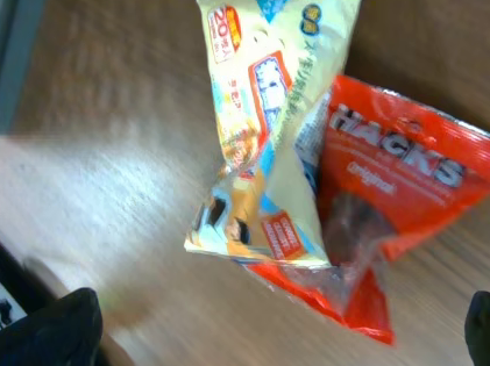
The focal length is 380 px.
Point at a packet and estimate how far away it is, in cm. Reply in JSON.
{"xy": [413, 165], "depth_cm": 22.6}
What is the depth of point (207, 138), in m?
0.323
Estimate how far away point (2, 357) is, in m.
0.063
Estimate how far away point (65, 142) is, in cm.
40.5
